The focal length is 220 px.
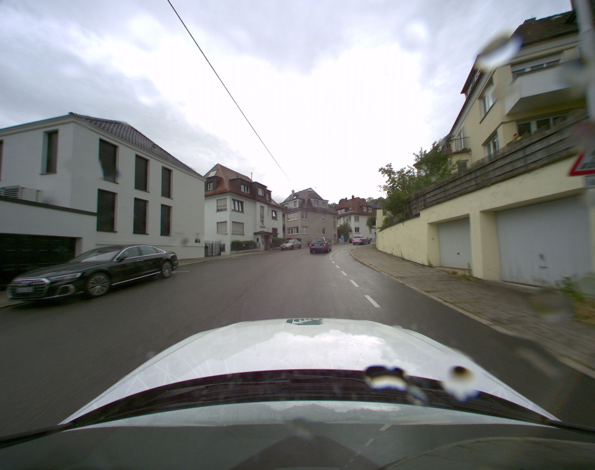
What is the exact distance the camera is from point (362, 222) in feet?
196

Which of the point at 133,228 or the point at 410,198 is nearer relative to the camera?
the point at 410,198

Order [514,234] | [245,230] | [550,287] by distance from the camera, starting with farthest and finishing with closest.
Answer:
[245,230], [514,234], [550,287]

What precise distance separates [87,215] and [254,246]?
20976 millimetres

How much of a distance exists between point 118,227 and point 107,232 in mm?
629

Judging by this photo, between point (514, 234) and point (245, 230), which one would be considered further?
point (245, 230)

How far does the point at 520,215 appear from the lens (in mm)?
6192

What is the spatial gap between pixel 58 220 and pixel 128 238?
4.54m

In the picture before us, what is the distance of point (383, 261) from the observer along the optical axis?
11622mm

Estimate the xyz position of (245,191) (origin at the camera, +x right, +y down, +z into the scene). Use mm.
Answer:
(-8327, -6036, 32691)

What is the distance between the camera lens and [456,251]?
8.87 meters

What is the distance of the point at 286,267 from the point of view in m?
10.9

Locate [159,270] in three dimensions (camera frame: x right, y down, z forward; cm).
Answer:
(-581, 148, 913)

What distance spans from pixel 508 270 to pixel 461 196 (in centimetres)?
277

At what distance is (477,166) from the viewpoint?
24.4 ft

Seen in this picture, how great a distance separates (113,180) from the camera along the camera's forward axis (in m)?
13.2

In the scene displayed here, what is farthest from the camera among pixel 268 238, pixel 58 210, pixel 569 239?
pixel 268 238

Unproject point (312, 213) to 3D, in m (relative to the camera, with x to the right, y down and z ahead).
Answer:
(2.39, -4.36, 48.19)

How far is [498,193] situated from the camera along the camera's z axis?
641 cm

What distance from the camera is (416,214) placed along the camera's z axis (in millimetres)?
11571

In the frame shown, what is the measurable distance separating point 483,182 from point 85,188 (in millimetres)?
17872

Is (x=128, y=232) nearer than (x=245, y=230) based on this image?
Yes

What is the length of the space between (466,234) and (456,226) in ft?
1.84
